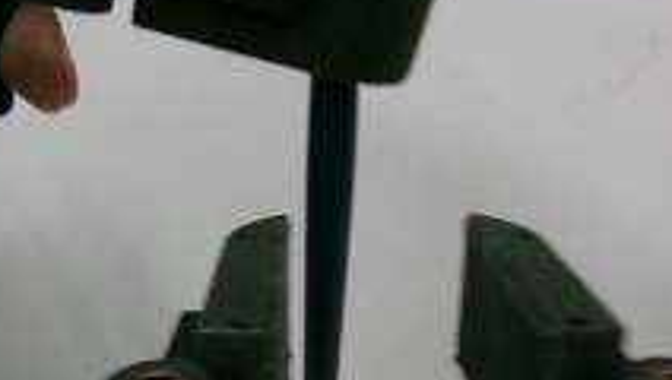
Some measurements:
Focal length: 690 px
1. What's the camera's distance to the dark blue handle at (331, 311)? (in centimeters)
9.9
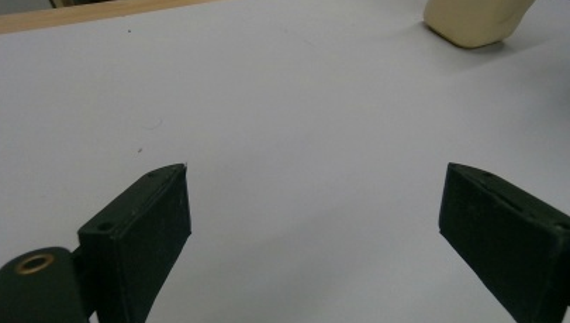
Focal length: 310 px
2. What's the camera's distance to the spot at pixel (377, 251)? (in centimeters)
17.3
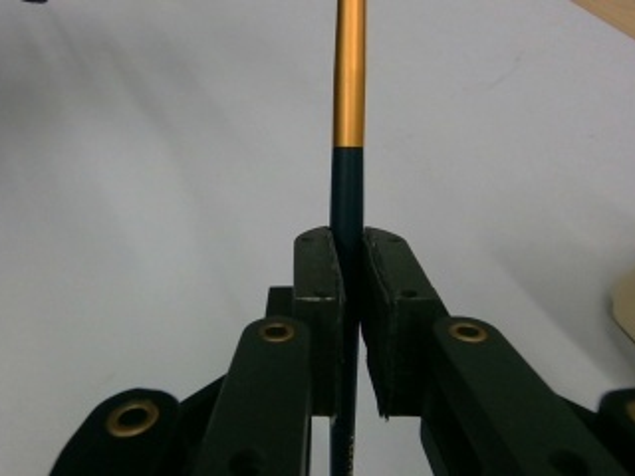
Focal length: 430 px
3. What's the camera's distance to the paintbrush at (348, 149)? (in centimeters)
8.2
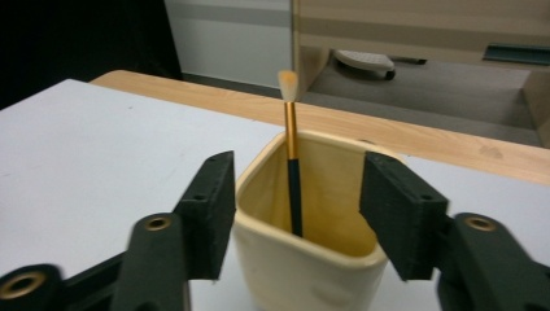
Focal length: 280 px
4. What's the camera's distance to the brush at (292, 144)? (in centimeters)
17.4
